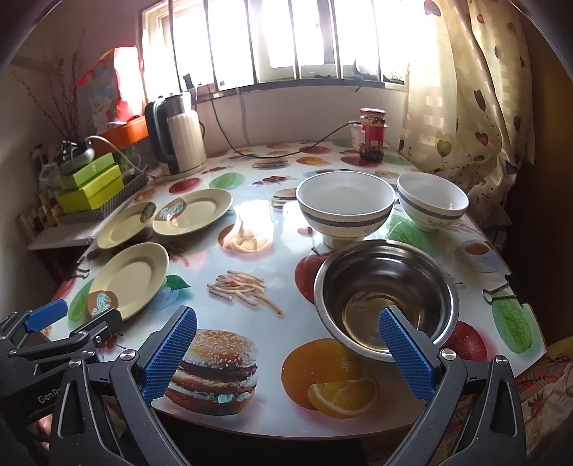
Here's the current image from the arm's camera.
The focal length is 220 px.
depth reading for the surface at 154,343: 2.8 in
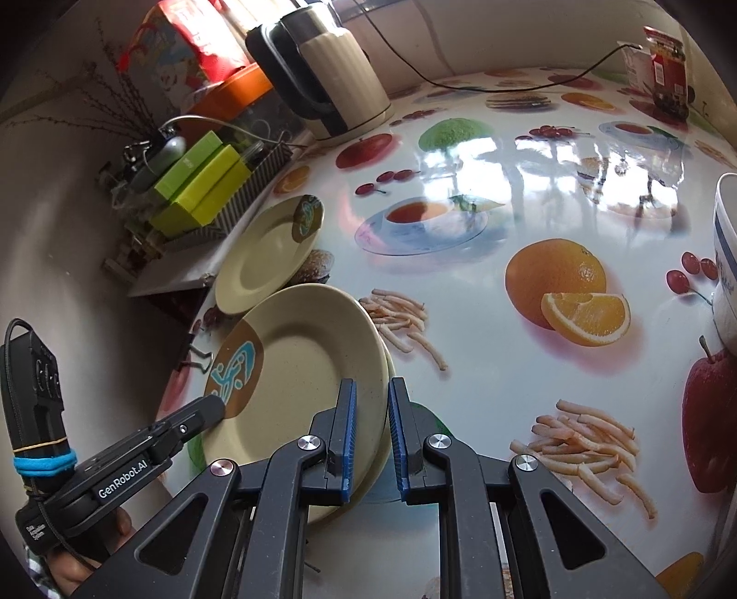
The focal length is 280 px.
depth reading for the surface at 373,177: 11.0 in
